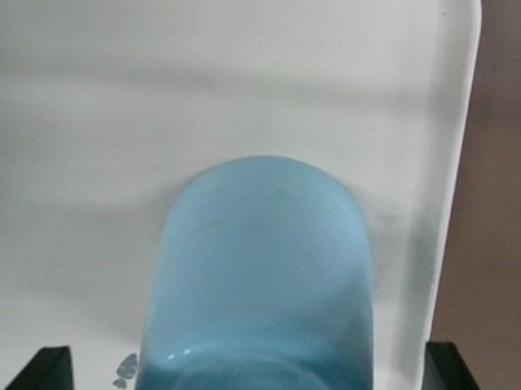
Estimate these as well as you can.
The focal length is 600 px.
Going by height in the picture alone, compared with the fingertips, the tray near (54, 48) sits higher.
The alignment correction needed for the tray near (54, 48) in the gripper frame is 6 centimeters to the left and 9 centimeters up.
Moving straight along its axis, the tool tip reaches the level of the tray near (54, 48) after 3 centimeters.
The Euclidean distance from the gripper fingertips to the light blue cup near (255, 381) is 4 centimeters.
